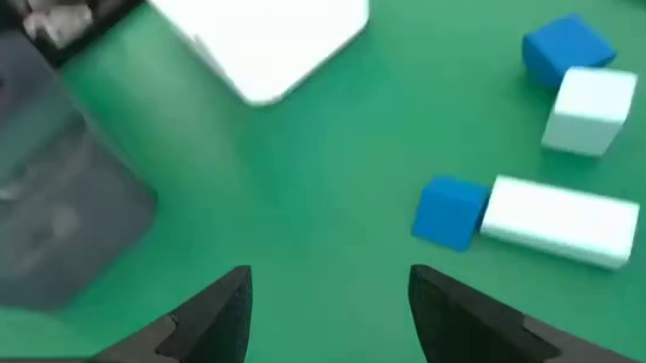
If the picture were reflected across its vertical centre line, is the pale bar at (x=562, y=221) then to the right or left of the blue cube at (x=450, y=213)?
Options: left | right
left
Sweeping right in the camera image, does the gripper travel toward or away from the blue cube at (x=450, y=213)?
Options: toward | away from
toward
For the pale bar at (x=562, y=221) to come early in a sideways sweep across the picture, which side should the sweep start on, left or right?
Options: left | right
right
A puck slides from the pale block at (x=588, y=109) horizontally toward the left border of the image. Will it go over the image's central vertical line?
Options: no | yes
yes
